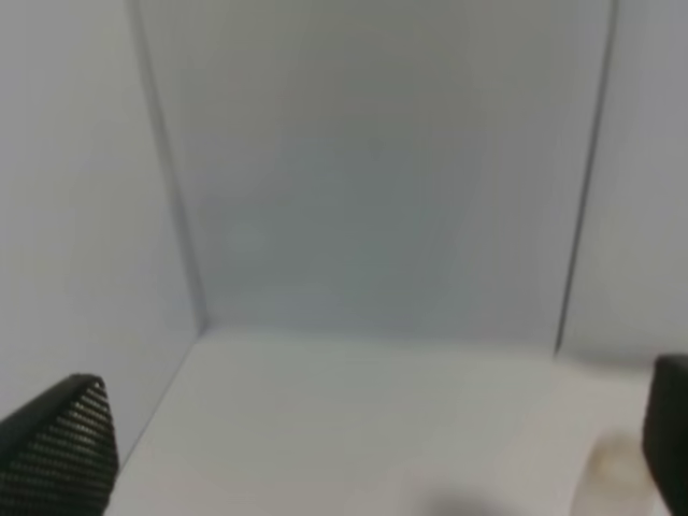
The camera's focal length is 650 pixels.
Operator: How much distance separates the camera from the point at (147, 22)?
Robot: 61.6 cm
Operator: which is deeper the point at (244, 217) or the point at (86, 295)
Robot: the point at (244, 217)
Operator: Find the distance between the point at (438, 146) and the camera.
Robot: 63.2 cm
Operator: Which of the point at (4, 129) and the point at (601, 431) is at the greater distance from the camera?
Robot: the point at (601, 431)
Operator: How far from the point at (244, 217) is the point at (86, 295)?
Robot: 19.9 cm
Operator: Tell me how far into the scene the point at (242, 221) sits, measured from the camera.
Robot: 71.7 cm
